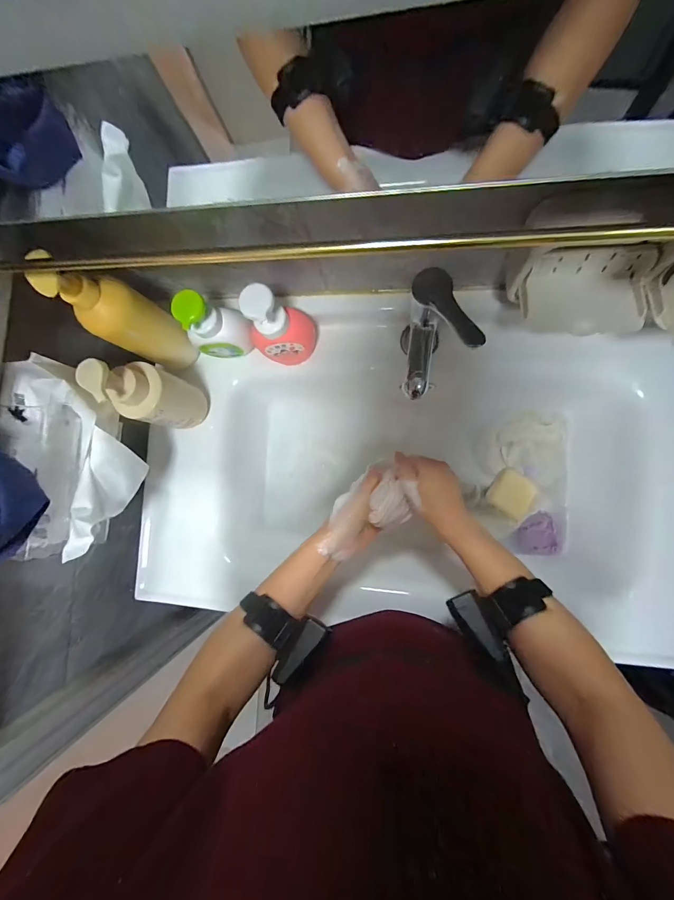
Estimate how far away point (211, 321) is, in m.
0.464
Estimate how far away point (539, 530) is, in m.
0.574
